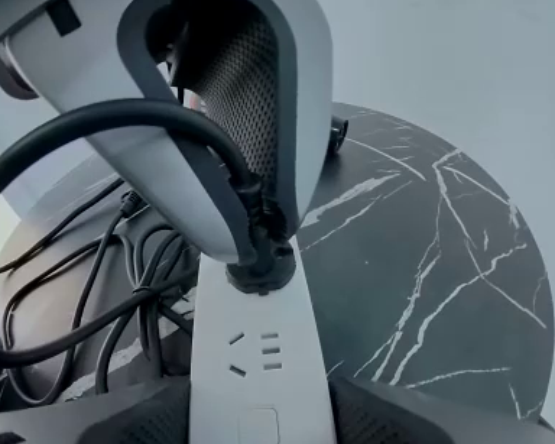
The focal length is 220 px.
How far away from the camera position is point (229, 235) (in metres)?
0.068

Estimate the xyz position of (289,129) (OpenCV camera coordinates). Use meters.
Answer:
(0.004, -0.030, 0.071)

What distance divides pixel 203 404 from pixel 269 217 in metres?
0.078

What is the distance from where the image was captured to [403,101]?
17.08 inches

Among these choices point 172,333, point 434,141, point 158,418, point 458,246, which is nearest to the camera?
point 158,418

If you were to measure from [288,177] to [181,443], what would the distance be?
0.105 meters

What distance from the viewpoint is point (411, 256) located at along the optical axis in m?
0.148

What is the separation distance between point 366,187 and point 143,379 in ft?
0.801

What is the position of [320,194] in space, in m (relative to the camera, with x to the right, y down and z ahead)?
(0.040, -0.027, 0.210)

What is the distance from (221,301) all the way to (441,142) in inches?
17.21

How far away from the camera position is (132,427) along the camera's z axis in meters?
0.035

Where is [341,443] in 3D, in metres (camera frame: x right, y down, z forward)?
(0.025, 0.078, 0.052)

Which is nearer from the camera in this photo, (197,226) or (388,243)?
(197,226)

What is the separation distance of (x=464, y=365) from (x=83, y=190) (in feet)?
1.521

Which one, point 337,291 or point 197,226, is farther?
point 337,291

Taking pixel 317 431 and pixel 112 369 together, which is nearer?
pixel 317 431

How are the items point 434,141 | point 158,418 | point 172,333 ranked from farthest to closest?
point 434,141 > point 172,333 > point 158,418

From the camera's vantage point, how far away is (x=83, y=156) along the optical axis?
0.394m

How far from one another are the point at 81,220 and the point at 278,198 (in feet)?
0.910

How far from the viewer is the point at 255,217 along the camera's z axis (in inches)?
3.00

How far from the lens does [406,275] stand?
13.6 centimetres

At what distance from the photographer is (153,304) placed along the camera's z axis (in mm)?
114

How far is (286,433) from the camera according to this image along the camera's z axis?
0.055 metres
